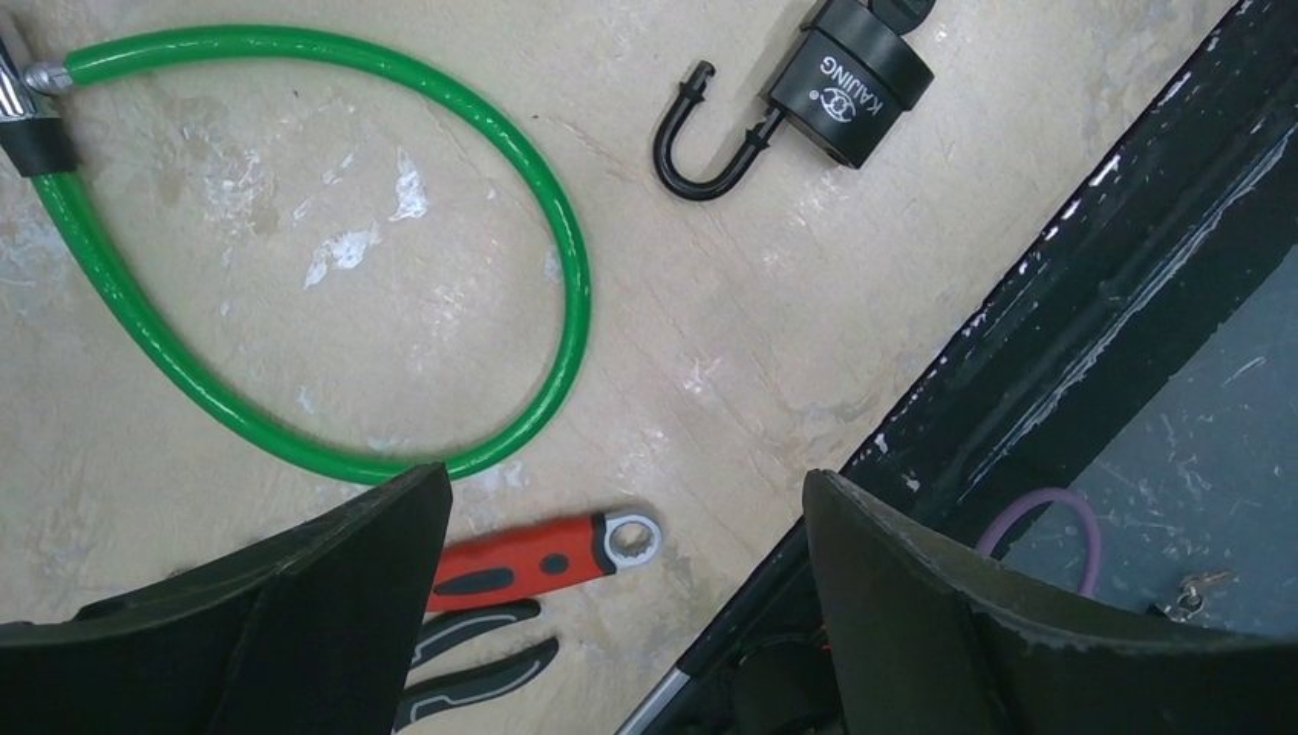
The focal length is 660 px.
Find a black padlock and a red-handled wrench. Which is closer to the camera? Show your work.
Black padlock: pixel (853, 77), depth ≈ 26.2 cm
Red-handled wrench: pixel (525, 562), depth ≈ 32.3 cm
Comparison: 26.2 < 32.3
Closer to the camera: black padlock
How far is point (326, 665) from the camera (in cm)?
9.2
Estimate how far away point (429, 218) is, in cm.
28.5
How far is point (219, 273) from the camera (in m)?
0.28
